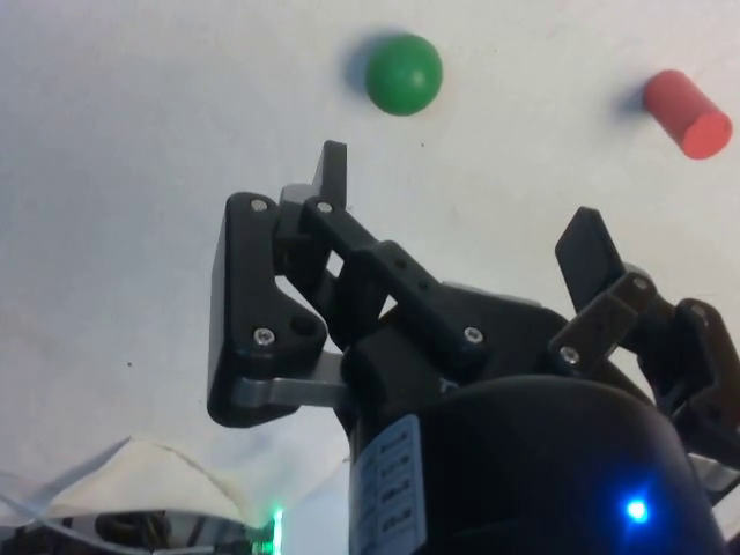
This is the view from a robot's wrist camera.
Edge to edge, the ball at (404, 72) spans 4.2 cm.
